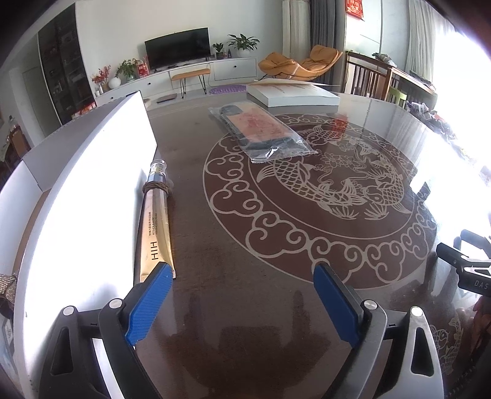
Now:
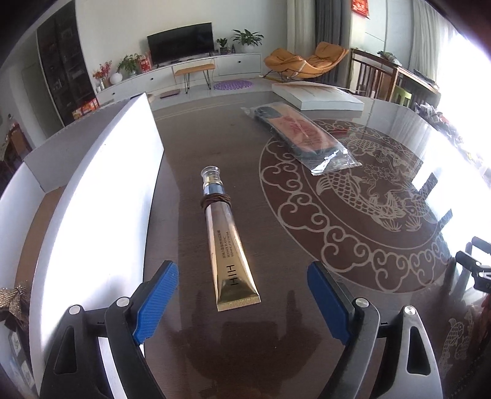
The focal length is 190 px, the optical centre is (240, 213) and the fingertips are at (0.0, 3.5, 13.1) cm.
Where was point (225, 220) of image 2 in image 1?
[156, 204]
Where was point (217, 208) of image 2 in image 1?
[153, 193]
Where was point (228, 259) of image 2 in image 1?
[153, 237]
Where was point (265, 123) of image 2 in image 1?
[224, 120]
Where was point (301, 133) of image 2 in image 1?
[255, 127]
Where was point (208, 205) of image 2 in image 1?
[147, 191]
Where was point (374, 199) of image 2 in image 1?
[325, 186]
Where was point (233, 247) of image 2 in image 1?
[158, 226]
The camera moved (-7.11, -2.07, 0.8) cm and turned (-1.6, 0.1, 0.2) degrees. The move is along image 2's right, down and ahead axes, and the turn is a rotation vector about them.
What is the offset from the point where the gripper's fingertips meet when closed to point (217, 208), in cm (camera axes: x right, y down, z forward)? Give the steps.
In image 1: (153, 193)
Lens distortion: too large to triangulate
Depth by eye ≈ 17.7 cm
Right of the camera = (x - centre x) × depth / focal length = (217 - 240) × 17.7 / 190 = -2.1 cm
Down from the camera = (y - centre y) × depth / focal length = (208 - 213) × 17.7 / 190 = -0.5 cm
From the fingertips = (right, down, depth) - fingertips = (-2.1, -0.5, 17.7) - (0.0, 3.5, 13.1) = (-2.1, -4.0, 4.6) cm
Would closing now pinch that exact spot? no
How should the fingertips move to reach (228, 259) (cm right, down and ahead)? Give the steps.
In image 1: (153, 237)
Lens distortion: too large to triangulate
Depth by eye ≈ 15.3 cm
Right of the camera = (x - centre x) × depth / focal length = (228 - 240) × 15.3 / 190 = -1.0 cm
Down from the camera = (y - centre y) × depth / focal length = (259 - 213) × 15.3 / 190 = 3.7 cm
From the fingertips = (right, down, depth) - fingertips = (-1.0, 3.7, 15.3) - (0.0, 3.5, 13.1) = (-1.0, 0.2, 2.2) cm
Would closing now pinch that exact spot? no
